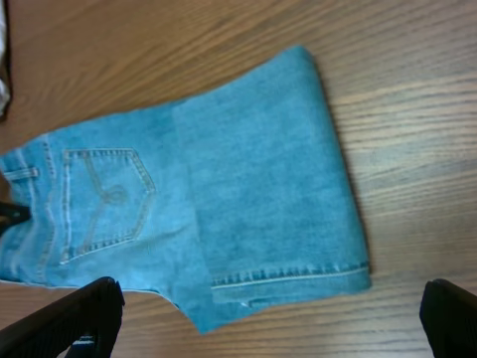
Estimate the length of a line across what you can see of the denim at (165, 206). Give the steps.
True size ≈ 26.6 cm
Opposite edges: (139, 109), (200, 331)
Size in pixels = sqrt((200 - 139)^2 + (331 - 109)^2) = 230 px
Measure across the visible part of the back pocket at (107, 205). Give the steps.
True size ≈ 12.1 cm
Opposite edges: (107, 246), (109, 149)
Size in pixels = sqrt((109 - 107)^2 + (246 - 149)^2) = 97 px
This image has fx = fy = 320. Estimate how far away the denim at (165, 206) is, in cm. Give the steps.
Distance from the camera = focal length * true size / size in pixels = 320 * 26.6 / 230 = 37.0 cm
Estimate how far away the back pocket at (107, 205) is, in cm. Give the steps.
Distance from the camera = focal length * true size / size in pixels = 320 * 12.1 / 97 = 39.9 cm
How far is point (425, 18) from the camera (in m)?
0.278
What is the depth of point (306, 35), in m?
0.320
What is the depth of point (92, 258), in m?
0.405
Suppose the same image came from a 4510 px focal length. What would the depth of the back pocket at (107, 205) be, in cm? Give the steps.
Distance from the camera = focal length * true size / size in pixels = 4510 * 12.1 / 97 = 562.6 cm
